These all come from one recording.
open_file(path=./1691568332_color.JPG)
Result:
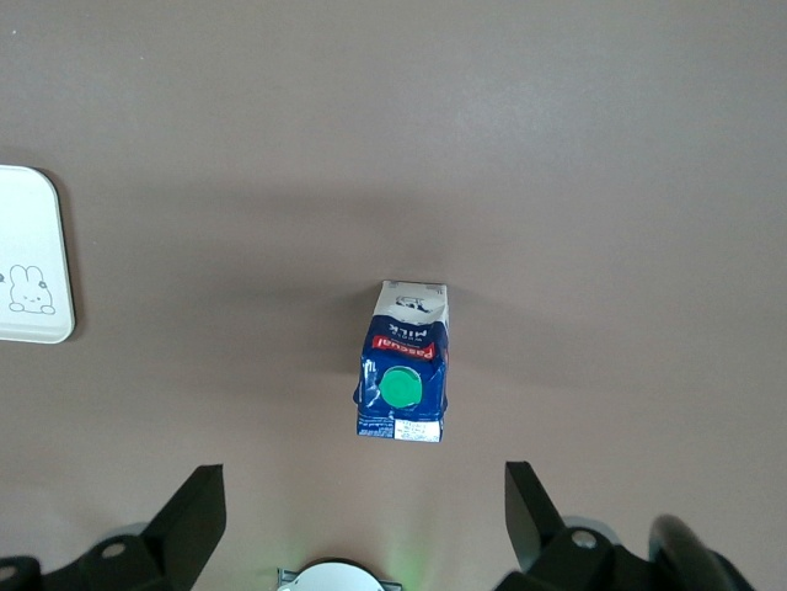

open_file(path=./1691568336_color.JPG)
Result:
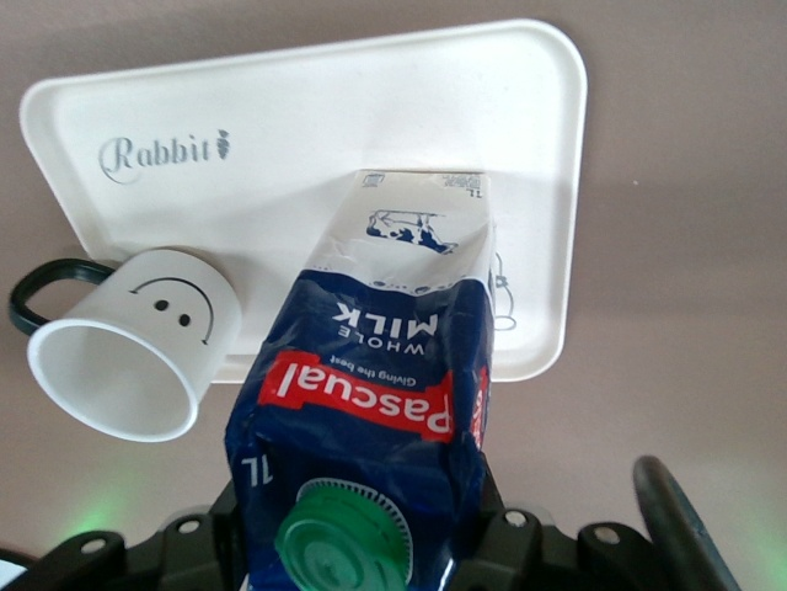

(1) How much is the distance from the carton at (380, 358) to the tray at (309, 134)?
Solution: ~170mm
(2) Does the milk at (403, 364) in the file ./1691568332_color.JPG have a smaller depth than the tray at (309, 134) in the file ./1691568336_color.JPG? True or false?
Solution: false
